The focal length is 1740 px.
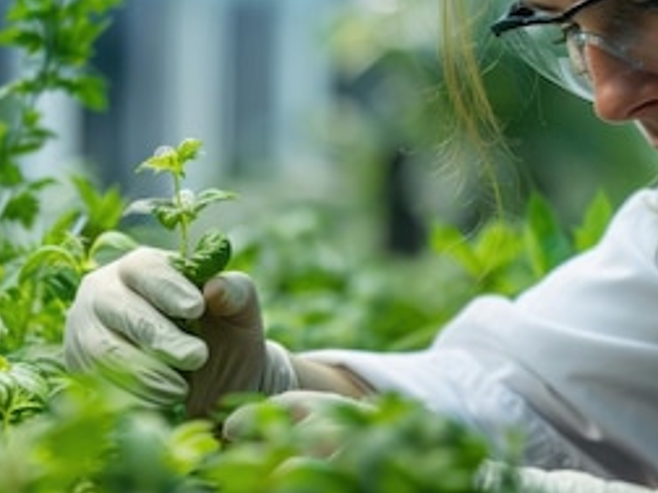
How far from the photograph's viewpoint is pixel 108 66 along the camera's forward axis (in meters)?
7.25

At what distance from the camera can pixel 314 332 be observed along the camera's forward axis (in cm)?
182

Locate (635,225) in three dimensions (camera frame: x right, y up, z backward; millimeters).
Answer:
(289, 19, -1621)

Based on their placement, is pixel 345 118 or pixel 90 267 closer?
pixel 90 267

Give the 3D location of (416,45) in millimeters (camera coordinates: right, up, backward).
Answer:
(290, 670, -5775)

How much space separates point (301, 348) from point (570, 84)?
466 millimetres

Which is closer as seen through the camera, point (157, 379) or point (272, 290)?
point (157, 379)

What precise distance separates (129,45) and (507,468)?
7289mm

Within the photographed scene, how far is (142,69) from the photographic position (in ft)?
26.8

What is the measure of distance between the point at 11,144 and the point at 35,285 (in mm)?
229

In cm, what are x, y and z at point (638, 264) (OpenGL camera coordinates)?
(28, -2, -158)

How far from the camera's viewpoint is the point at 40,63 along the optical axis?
1538 millimetres

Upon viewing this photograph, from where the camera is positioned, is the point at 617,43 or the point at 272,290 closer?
the point at 617,43

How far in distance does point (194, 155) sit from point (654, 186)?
25.0 inches

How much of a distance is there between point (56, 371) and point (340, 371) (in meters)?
0.36

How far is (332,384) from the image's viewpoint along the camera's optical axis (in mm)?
1487

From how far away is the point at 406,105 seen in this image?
6063 mm

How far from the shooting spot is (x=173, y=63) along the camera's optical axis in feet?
27.0

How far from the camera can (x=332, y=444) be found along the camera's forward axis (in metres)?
1.17

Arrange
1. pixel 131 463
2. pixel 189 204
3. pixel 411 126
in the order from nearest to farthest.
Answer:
1. pixel 131 463
2. pixel 189 204
3. pixel 411 126

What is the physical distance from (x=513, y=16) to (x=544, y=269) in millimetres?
657

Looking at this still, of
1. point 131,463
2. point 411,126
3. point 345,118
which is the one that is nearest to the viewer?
point 131,463

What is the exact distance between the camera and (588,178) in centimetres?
586
